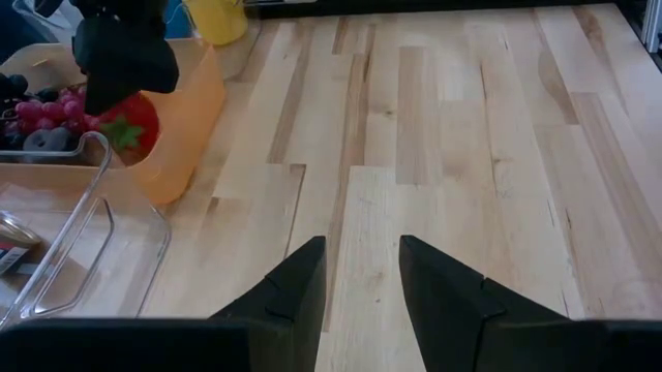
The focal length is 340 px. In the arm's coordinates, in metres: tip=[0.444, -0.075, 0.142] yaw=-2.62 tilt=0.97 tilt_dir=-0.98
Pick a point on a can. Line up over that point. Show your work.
Can: at (19, 239)
Spot straight below the gripper: (372, 343)
Error right in the image ≈ -0.288 m
Error up in the image ≈ 0.080 m
Image right, in the arm's axes = (cos(yaw), sin(yaw)) = (cos(-2.62), sin(-2.62)) = (-0.867, -0.498)
Image up, in the arm's axes = (-sin(yaw), cos(yaw)) = (0.498, -0.867)
Move = error right · image right + error up · image up = -0.288 · (-0.867, -0.498) + 0.080 · (0.498, -0.867) = (0.290, 0.074) m
Goal = tip + move = (0.444, -0.075) + (0.290, 0.074) = (0.734, -0.001) m
Distance to move = √(0.290² + 0.074²) = 0.299 m
Lined up to begin with (within 0.02 m)? 0.299 ≥ 0.02, so no
